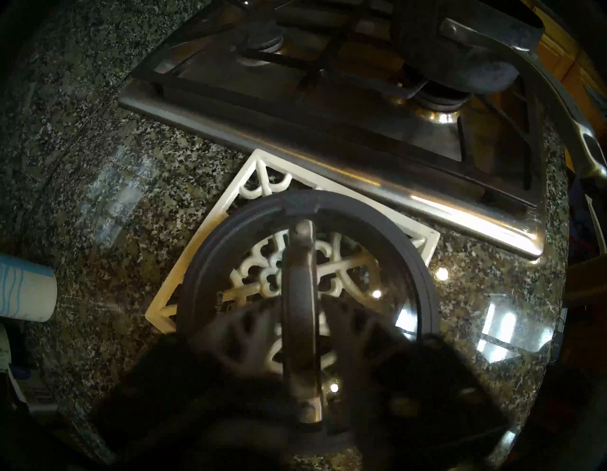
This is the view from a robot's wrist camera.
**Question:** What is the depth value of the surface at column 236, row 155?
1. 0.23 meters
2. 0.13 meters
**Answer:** 1

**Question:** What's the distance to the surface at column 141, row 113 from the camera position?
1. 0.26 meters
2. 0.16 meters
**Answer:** 1

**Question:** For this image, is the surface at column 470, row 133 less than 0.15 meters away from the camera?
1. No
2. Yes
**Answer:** 1

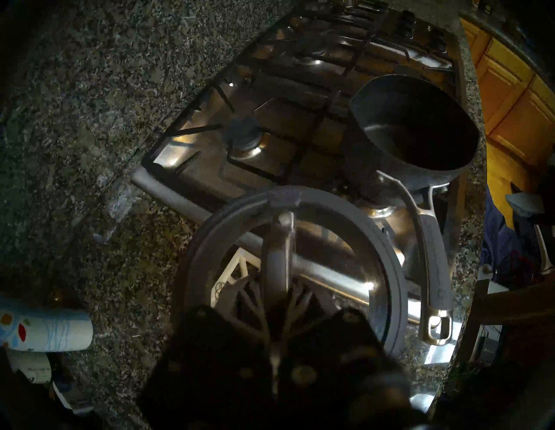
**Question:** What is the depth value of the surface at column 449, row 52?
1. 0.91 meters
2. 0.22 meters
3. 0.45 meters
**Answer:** 3

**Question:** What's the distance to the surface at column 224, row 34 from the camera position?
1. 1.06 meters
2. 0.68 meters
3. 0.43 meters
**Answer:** 3

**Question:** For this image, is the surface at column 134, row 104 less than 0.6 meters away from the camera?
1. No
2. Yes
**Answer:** 2

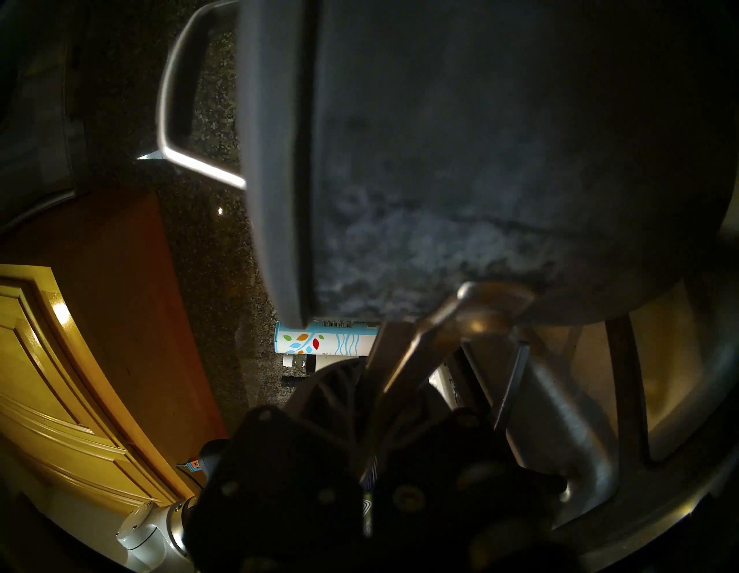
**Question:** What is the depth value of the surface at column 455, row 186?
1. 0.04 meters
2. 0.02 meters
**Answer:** 1

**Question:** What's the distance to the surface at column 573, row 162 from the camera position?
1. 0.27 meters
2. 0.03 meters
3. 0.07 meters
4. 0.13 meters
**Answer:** 2

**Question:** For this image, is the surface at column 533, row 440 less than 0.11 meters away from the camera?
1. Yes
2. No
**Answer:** 2

